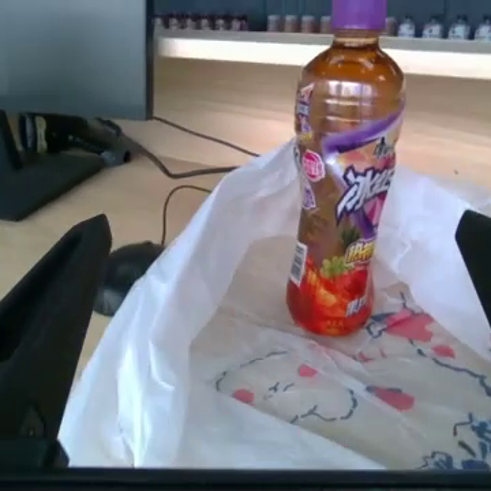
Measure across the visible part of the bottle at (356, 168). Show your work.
Physical size ≈ 6.1 cm
Edge pixels: (296, 159), (394, 174)
Size in the image = sqrt((394 - 296)^2 + (174 - 159)^2) = 99 px
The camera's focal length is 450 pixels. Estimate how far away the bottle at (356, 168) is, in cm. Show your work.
Depth = focal length * physical size / size in the image = 450 * 6.1 / 99 = 27.7 cm
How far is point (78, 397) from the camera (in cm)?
23.0
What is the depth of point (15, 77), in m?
0.51
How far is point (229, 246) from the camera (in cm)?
33.6
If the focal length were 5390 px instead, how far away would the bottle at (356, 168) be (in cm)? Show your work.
Depth = focal length * physical size / size in the image = 5390 * 6.1 / 99 = 332.1 cm
